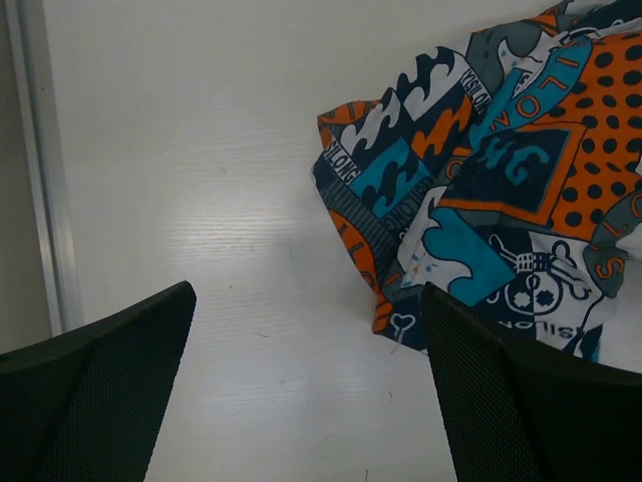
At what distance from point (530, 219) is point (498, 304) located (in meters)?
0.082

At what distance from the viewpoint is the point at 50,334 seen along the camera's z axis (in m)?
0.405

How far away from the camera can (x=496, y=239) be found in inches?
14.06

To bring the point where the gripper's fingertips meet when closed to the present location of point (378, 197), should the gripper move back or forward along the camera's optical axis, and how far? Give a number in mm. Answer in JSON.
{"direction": "forward", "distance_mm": 235}

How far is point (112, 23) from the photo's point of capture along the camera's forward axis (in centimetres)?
38.2

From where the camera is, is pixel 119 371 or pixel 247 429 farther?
pixel 247 429

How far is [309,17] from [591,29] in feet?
0.852

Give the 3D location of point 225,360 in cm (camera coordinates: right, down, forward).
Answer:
(-9.5, 11.6, 39.7)

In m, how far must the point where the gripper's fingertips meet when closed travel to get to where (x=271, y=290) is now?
0.252

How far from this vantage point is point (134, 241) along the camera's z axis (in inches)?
15.37

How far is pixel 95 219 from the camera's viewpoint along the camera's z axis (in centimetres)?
38.9

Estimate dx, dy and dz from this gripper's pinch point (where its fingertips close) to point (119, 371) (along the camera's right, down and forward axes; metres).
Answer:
(-0.042, 0.014, -0.054)

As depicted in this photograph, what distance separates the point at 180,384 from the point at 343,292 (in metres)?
0.188

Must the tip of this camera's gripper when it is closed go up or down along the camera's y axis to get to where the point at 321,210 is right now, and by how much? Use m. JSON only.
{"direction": "up", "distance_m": 0.051}

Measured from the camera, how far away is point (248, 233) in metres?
0.393

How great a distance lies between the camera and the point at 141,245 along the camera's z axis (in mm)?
391

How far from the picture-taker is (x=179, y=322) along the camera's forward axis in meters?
0.134

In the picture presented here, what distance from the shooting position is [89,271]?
15.40 inches

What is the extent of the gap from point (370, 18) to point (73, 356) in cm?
40.7

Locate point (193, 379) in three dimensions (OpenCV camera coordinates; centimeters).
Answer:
(-12.7, 13.4, 39.7)

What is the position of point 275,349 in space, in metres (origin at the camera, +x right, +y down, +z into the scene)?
(-0.045, 0.105, 0.398)

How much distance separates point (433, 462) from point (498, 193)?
28.0cm

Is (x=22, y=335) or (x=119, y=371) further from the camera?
(x=22, y=335)

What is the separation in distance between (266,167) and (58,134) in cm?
20.5

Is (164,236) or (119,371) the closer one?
(119,371)
